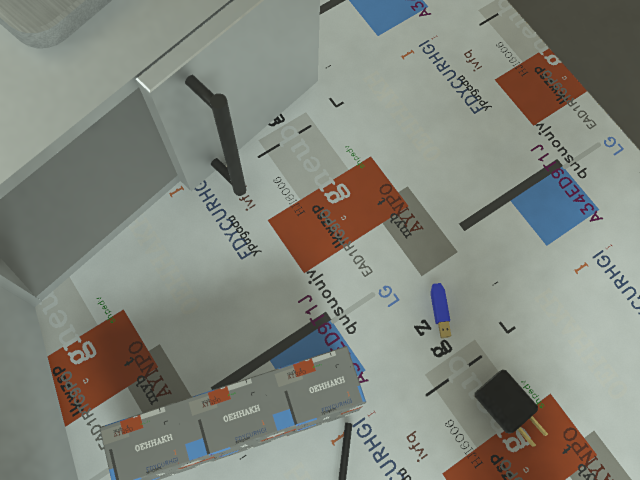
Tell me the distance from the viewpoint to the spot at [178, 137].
approximately 51.0 centimetres
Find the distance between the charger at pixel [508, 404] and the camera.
approximately 52.9 centimetres
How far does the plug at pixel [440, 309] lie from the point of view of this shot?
approximately 56.0 centimetres
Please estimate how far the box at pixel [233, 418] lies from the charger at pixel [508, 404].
approximately 21.1 centimetres
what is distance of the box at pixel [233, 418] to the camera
approximately 45.6 centimetres
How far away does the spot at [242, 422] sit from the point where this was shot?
approximately 45.6 centimetres
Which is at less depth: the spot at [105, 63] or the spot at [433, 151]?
the spot at [105, 63]
